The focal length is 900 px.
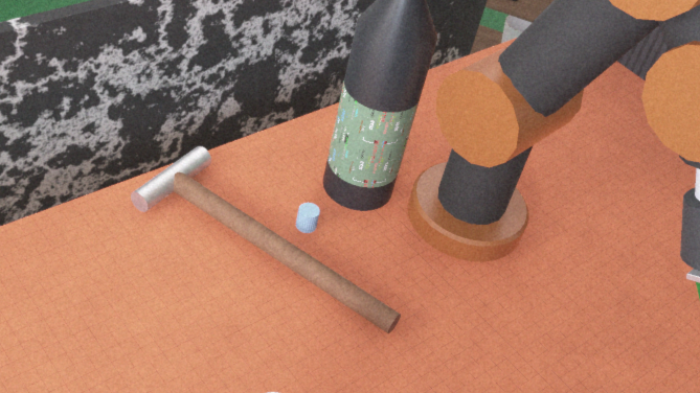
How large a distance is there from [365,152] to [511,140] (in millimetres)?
178

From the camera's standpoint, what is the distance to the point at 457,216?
105.6cm

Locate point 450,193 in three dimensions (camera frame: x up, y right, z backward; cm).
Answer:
(0.3, 11.6, -104.8)

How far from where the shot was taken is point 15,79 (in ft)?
3.510

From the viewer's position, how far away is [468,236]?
1.041 m

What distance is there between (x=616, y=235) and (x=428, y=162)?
25.2 cm

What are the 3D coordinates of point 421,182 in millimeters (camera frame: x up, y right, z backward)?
(17, 86, -1093)

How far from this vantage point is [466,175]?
1017mm

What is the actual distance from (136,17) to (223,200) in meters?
0.281

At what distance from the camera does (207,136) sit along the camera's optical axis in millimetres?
1370

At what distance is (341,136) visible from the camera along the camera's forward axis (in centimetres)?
103.3

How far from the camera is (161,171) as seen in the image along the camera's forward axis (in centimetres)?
104.6

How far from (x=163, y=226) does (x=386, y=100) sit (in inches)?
11.36

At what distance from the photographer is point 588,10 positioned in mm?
818

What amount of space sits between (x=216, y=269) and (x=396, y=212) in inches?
9.43

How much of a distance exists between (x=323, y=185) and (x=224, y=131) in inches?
13.23

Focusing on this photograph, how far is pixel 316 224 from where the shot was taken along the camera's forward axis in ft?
3.439

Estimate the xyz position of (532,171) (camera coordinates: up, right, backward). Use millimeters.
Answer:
(33, 240, -1199)
